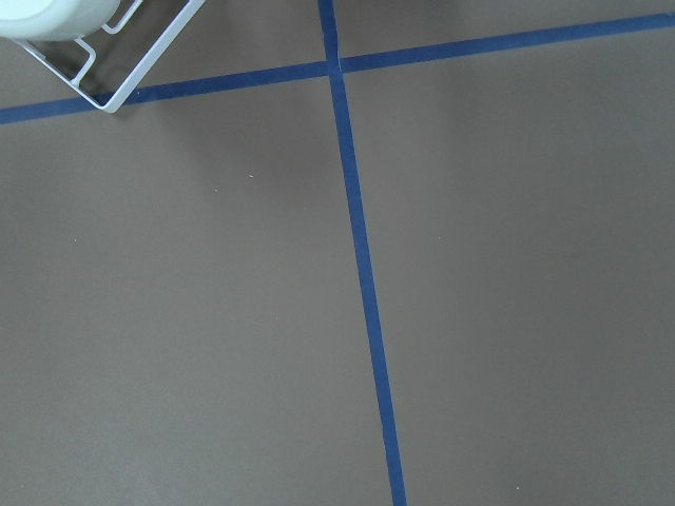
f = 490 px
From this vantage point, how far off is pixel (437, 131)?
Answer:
Depth: 33.6 centimeters.
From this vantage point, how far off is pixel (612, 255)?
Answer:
Depth: 35.0 centimeters.
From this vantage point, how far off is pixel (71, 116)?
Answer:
Depth: 32.5 centimeters.
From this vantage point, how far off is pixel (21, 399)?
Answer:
Depth: 34.0 centimeters.
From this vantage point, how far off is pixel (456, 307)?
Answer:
Depth: 34.8 centimeters.
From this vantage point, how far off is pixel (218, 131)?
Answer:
Depth: 33.0 centimeters.
